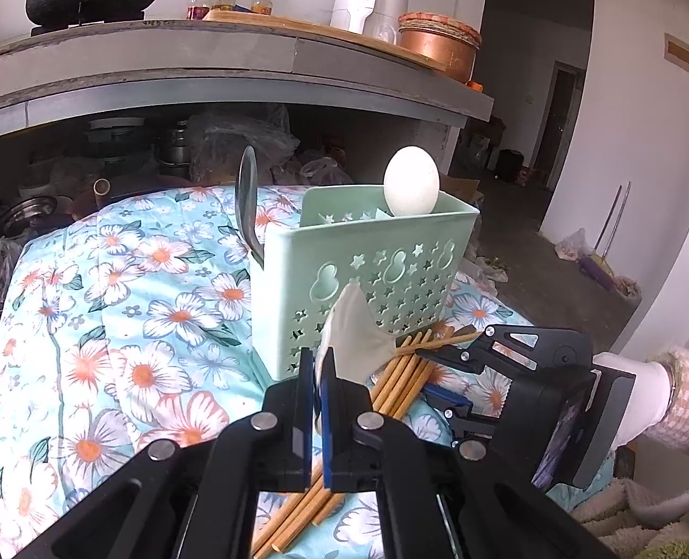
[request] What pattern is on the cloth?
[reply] The cloth has large flowers on a light blue background.
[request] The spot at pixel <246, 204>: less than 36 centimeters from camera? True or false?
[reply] true
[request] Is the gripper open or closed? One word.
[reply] Closed
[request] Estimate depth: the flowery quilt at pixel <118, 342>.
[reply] 21.9 centimeters
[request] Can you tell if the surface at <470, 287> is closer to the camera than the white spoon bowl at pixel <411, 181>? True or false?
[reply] false
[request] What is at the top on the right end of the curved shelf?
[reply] A copper-coloured pot
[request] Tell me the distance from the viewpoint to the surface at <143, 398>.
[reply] 19.1 centimeters
